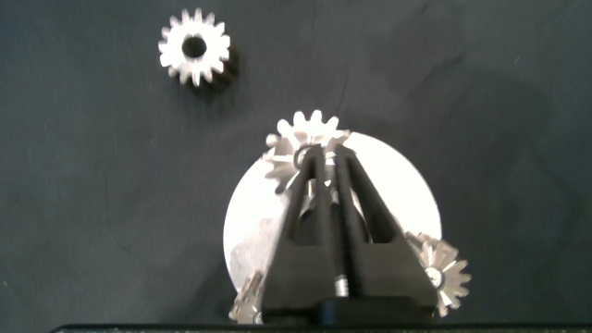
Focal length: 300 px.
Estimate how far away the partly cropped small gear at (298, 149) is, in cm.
15.3
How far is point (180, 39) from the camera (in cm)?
17.9
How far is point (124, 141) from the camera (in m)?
0.204
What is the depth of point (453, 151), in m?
0.196
